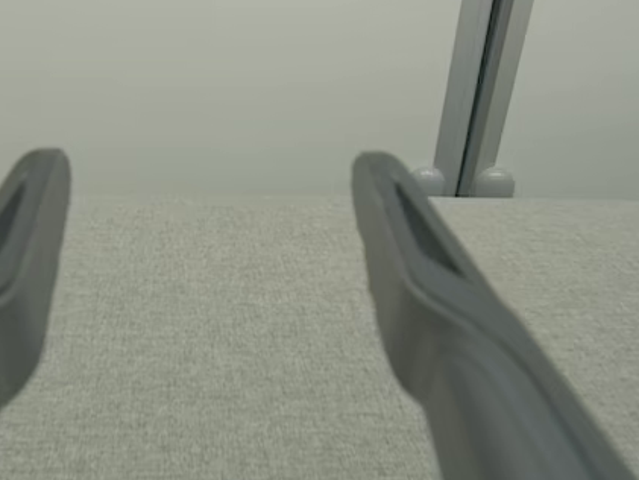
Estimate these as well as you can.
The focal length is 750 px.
Question: Tell me whether point (135, 388) is closer to the camera than point (582, 52).
[a] Yes
[b] No
Answer: [a] Yes

Question: Between point (304, 94) and point (266, 385), what's closest to the camera?
[a] point (266, 385)
[b] point (304, 94)
Answer: [a] point (266, 385)

Question: What's the distance from my viewpoint to point (401, 275)?
[a] 54mm
[b] 86mm
Answer: [b] 86mm

Question: Between point (521, 187) and point (284, 11), how far is it?
[a] 112mm
[b] 314mm
[c] 67mm
[d] 187mm
Answer: [b] 314mm

Question: Is it more than 500mm from the camera to point (284, 11)?
[a] No
[b] Yes
Answer: [b] Yes

Question: Depth estimate for point (521, 187), please.
[a] 557mm
[b] 388mm
[c] 800mm
Answer: [c] 800mm

